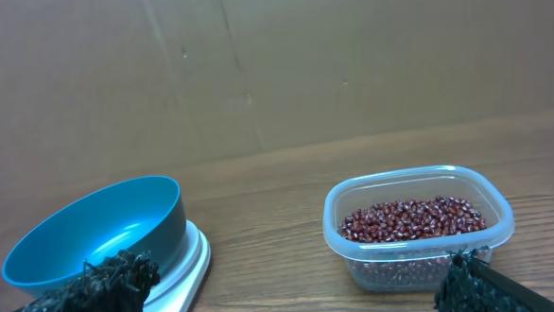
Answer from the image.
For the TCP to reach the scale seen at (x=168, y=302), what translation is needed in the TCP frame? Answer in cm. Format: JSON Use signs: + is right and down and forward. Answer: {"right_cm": -13.2, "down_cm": 18.6, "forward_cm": 14.5}
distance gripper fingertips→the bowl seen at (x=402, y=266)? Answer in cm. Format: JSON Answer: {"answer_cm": 18.5}
